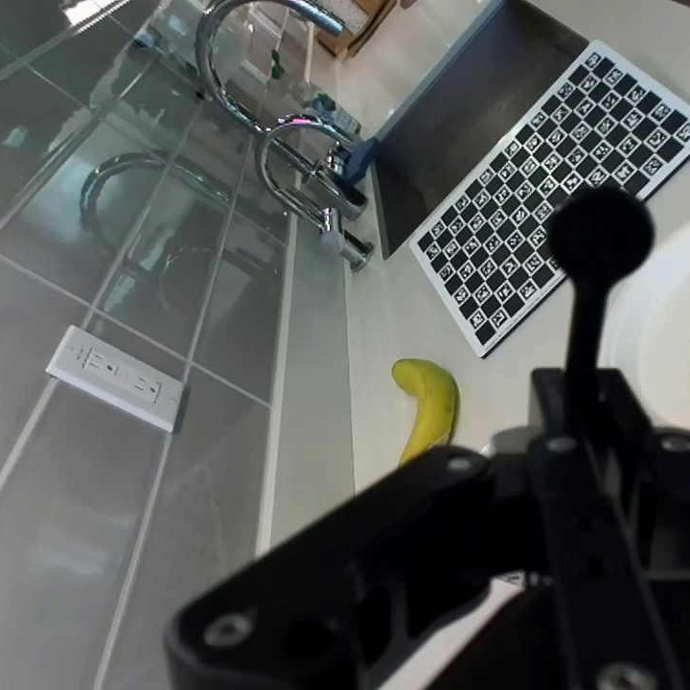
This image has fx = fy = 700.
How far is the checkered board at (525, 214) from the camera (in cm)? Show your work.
Actual size ≈ 29.3 cm
Edge pixels: (442, 298), (656, 83)
Size in pixels = √((656 - 442)² + (298 - 83)²) = 303 px
Depth = focal length · actual size / size in pixels = 700 · 29.3 / 303 = 67.7 cm
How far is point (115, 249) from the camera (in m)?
0.754
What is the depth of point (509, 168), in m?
0.744
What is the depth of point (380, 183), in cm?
132.5
